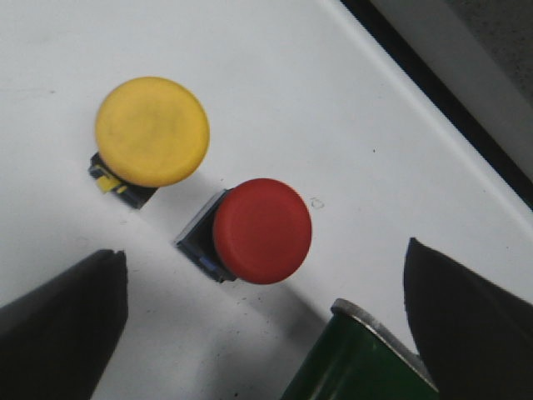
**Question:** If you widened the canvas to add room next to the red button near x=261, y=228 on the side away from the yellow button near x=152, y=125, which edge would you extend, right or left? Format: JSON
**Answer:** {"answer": "right"}

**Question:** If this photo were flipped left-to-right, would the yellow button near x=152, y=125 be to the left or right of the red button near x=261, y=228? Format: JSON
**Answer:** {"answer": "right"}

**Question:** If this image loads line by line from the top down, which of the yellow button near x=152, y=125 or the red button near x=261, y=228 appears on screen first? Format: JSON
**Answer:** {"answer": "the yellow button"}

